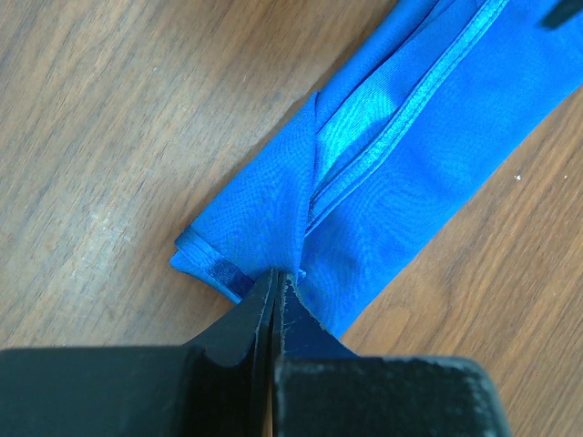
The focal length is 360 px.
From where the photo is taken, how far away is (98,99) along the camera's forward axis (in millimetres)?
133

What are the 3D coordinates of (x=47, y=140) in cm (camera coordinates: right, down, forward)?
(-9.3, -3.0, 13.1)

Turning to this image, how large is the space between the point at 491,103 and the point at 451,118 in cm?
2.1

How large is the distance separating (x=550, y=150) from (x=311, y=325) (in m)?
0.17

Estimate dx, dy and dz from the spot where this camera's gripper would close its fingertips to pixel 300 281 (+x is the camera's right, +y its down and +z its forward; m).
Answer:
(0.009, 0.001, 0.002)

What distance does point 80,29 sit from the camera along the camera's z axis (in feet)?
0.42

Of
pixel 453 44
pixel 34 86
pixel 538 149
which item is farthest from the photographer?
pixel 538 149

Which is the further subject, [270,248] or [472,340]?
[472,340]

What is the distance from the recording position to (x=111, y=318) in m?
0.14

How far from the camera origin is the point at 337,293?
0.493 ft

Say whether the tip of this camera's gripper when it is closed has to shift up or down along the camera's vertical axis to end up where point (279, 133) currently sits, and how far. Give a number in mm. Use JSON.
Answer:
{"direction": "up", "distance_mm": 60}

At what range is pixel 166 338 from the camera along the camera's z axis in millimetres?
152

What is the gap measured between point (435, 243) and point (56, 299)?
0.17 m

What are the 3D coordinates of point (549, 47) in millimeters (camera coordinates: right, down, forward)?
(115, -79, 160)

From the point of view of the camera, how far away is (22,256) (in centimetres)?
13.5

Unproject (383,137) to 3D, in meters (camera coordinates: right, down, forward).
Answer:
(0.036, -0.035, 0.146)

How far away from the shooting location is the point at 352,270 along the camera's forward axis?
15.0cm

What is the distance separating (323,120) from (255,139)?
0.03m

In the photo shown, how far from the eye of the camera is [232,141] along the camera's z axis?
0.15m

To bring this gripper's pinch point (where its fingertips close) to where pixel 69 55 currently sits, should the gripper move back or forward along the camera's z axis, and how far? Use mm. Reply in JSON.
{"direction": "back", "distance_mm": 20}

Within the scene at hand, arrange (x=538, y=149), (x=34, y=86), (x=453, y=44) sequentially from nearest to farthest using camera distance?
(x=34, y=86) < (x=453, y=44) < (x=538, y=149)

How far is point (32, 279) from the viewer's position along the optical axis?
0.14m

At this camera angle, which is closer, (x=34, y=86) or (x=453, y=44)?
(x=34, y=86)

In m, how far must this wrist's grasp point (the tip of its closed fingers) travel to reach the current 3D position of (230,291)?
0.02

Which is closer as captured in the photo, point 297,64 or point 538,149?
point 297,64

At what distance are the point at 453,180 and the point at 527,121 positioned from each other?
0.158 ft

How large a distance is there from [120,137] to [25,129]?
0.03 metres
